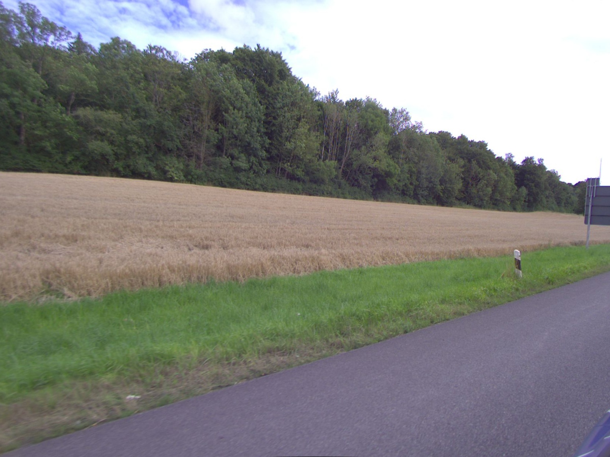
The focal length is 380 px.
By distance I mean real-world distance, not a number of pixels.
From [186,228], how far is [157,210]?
6.11m

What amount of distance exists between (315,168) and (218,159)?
2249 centimetres

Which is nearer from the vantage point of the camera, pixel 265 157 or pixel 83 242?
pixel 83 242

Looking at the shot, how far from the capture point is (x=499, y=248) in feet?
69.1

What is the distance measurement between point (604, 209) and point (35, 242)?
3589 cm

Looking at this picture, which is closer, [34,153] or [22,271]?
[22,271]

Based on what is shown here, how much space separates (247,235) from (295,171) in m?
61.8

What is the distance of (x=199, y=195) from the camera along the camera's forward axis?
35818mm

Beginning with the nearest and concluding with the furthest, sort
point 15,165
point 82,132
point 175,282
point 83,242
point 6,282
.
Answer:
point 6,282, point 175,282, point 83,242, point 15,165, point 82,132

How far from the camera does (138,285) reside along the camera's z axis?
27.1ft

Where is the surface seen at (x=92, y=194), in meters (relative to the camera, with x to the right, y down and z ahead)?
(-13.82, -2.15, 24.99)

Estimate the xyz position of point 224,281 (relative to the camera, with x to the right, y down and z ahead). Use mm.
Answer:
(-1870, 1184, 8859)

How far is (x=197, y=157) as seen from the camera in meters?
71.2

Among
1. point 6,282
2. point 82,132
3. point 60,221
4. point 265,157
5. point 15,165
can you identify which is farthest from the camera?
point 265,157

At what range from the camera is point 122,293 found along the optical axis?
7.35 m

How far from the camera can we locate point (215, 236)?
45.8ft

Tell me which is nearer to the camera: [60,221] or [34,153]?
[60,221]

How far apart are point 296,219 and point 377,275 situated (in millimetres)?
12871

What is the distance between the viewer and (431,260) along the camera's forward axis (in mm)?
15399

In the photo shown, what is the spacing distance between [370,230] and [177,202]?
12899mm

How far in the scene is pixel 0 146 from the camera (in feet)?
151

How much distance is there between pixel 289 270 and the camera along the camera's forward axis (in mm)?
10943

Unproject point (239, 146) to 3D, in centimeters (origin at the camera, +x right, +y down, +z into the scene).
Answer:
(-1185, -1442, 6898)
